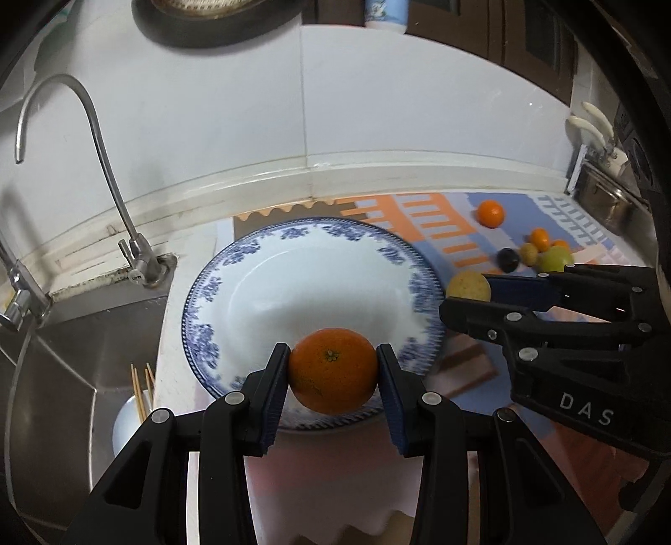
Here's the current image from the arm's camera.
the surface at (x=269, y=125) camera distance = 27.0cm
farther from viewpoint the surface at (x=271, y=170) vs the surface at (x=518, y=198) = the surface at (x=518, y=198)
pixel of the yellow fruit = (x=468, y=286)
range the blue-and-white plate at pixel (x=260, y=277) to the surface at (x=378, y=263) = 11.0cm
